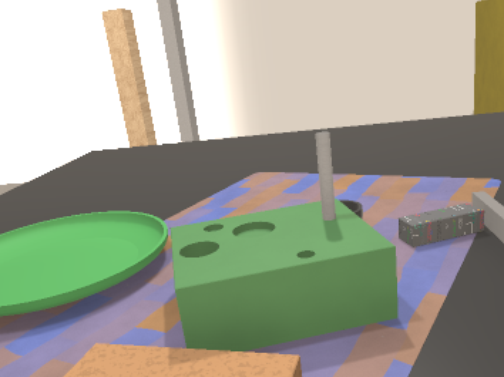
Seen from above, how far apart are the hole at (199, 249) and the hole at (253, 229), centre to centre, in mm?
Approximately 49 mm
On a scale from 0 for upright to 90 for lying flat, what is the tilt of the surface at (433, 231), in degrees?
Approximately 0°
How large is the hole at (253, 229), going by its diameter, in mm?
Approximately 34 mm
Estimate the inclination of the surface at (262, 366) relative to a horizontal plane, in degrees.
Approximately 0°
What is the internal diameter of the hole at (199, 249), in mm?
Approximately 30 mm
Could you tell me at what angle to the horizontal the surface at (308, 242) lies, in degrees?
Approximately 0°
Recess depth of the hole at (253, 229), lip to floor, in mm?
Approximately 6 mm
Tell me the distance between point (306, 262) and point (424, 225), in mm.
Approximately 175 mm
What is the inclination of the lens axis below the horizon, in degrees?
Approximately 16°
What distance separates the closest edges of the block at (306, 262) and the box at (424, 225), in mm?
Approximately 62 mm
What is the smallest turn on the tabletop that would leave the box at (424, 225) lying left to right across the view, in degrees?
Approximately 14°
